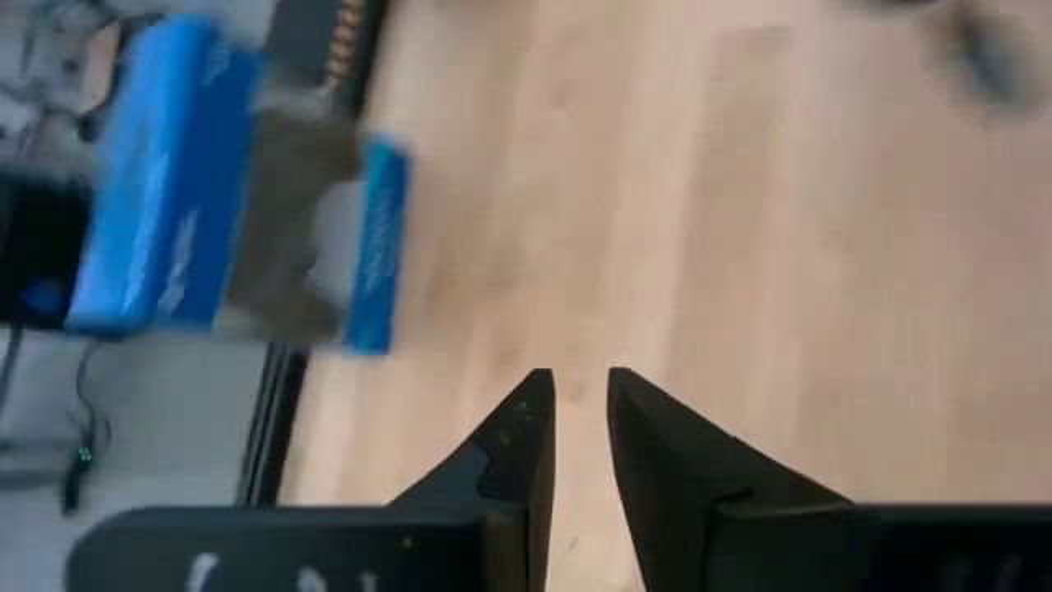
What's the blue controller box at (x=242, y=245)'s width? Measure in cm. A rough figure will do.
I'd say 19 cm.
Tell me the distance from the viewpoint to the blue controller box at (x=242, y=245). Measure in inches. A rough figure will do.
Around 12 in.
